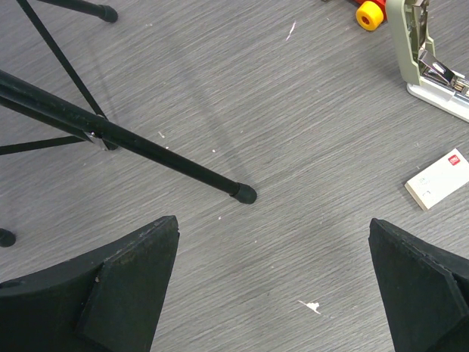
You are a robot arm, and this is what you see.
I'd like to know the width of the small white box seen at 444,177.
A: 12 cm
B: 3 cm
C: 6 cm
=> B
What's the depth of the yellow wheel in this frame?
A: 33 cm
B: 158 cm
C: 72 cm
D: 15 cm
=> A
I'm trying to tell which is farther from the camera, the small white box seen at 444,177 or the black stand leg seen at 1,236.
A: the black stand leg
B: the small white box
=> A
